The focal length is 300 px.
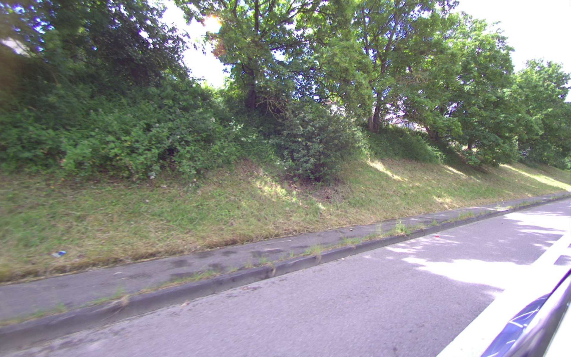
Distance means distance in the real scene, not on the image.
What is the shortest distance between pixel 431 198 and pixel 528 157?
40.8m

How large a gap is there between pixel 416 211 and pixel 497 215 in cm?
354

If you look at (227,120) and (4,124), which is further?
(227,120)

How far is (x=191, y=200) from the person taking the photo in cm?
711

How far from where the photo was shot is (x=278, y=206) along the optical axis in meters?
8.02

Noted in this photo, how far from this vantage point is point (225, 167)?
30.2 ft

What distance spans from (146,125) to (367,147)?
12366 mm

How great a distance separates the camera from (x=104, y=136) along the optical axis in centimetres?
677

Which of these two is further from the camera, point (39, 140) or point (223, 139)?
point (223, 139)

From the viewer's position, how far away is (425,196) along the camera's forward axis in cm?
1274

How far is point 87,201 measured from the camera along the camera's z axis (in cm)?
584

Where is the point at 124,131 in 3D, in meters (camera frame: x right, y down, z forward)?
(-3.99, -1.08, 7.49)

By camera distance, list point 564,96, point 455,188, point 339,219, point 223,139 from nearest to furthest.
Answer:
point 339,219 → point 223,139 → point 455,188 → point 564,96

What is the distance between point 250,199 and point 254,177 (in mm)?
1651

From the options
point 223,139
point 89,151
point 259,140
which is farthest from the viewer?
point 259,140

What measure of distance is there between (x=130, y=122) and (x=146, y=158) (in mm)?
1220

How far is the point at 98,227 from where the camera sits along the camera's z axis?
5294 millimetres

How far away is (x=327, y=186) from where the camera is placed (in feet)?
34.8

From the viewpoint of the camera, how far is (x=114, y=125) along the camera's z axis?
6.94m

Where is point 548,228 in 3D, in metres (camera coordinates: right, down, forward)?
(7.76, 1.50, 8.59)

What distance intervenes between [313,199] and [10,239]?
7115 mm

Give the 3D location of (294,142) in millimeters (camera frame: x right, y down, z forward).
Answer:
(459, -1121, 10517)

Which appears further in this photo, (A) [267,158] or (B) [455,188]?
(B) [455,188]
